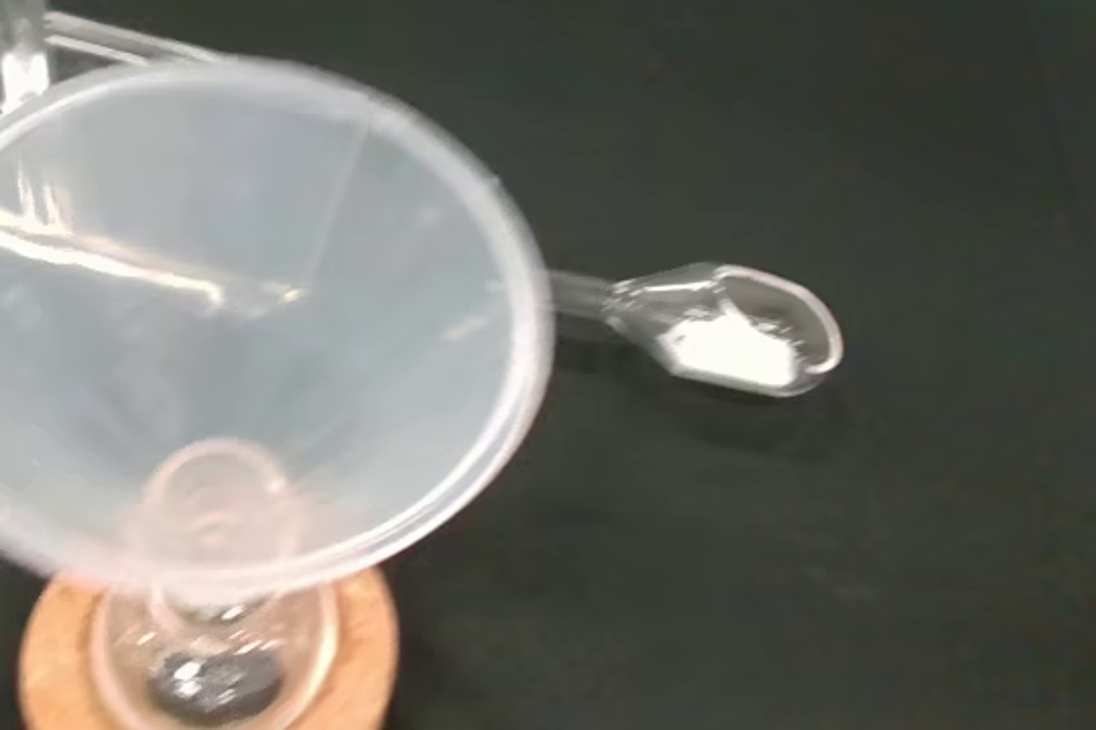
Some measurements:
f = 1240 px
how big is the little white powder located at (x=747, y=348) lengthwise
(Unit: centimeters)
around 4.1 cm
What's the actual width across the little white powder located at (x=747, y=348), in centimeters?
around 1.9 cm
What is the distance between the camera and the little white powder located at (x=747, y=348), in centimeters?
around 38.3 cm
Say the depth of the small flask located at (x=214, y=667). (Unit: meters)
around 0.257 m
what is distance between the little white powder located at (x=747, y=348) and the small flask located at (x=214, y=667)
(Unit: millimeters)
around 195 mm
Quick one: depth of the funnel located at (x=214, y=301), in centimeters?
around 21.8 cm
